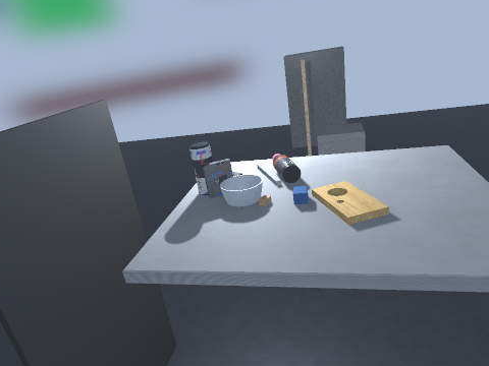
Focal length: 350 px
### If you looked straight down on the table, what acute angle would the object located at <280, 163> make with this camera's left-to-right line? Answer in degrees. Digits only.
80

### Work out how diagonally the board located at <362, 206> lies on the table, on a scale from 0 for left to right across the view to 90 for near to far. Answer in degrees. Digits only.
75

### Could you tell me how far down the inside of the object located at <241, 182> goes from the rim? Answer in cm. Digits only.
4

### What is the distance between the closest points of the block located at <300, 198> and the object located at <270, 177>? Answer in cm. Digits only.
9

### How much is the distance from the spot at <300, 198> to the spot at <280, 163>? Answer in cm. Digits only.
18

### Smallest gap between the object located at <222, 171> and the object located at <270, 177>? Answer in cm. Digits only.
10

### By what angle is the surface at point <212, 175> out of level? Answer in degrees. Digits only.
90

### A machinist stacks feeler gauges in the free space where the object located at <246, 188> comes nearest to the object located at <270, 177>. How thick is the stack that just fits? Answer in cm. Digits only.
5

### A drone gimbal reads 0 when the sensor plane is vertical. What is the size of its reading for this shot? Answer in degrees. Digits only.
21

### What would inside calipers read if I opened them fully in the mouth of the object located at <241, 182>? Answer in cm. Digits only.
10

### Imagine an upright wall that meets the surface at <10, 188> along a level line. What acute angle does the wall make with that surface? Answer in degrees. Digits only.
0

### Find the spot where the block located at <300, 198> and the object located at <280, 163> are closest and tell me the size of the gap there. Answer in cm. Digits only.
9

